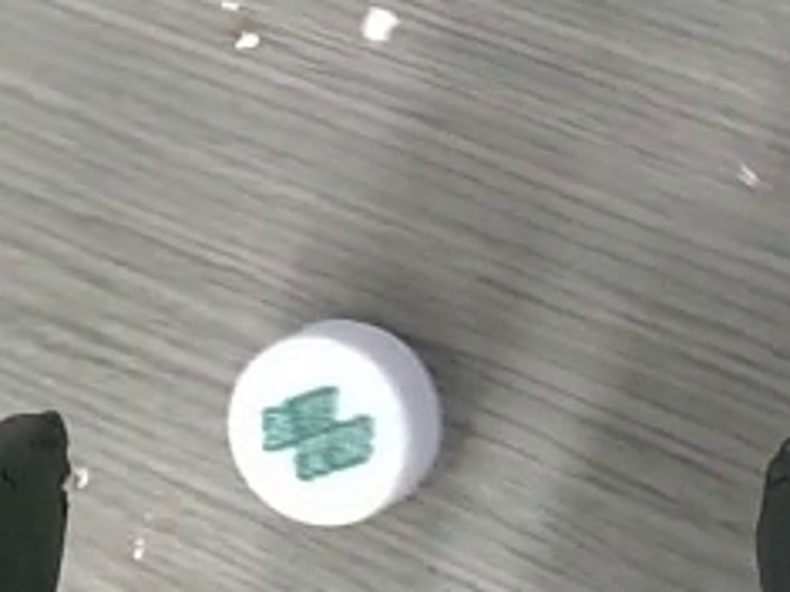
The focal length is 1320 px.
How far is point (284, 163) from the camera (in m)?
0.20
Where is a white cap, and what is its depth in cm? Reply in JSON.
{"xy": [337, 405], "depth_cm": 19.2}
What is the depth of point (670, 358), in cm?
18.8
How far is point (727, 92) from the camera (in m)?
0.18
